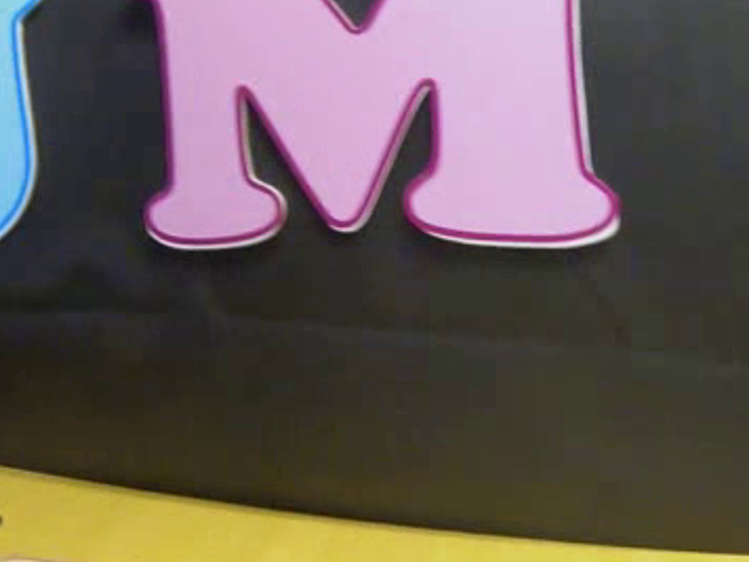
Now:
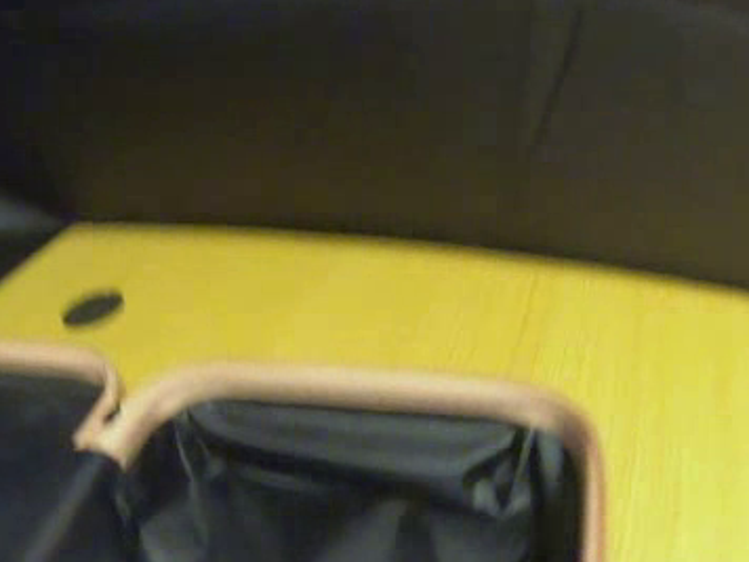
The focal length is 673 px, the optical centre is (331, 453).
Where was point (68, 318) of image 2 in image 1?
out of view
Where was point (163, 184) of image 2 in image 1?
[37, 442]
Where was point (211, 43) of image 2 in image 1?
[57, 355]
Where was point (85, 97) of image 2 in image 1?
out of view
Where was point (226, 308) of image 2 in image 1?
[66, 532]
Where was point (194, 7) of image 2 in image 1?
[46, 331]
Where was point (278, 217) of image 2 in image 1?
[108, 472]
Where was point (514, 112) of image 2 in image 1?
[228, 407]
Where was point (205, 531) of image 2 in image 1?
out of view
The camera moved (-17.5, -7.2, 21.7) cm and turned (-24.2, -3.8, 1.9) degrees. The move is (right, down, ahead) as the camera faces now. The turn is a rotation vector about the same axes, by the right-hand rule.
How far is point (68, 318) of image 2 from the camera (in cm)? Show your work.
Same point in image 1: out of view, so can't triangulate
Estimated depth ≈ 53.4 cm
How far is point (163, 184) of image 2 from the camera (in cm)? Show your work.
Same point in image 1: (37, 442)
Lens distortion: too large to triangulate
Estimated depth ≈ 50.1 cm
